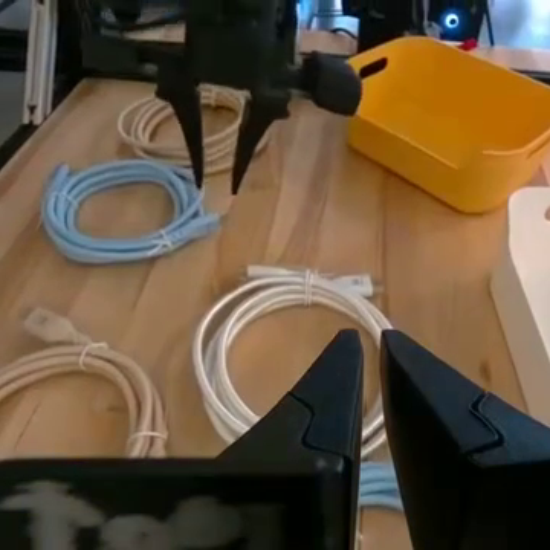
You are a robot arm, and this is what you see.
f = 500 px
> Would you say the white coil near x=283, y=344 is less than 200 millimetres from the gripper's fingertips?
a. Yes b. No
b. No
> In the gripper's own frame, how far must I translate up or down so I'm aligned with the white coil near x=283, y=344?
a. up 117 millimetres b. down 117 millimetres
b. down 117 millimetres
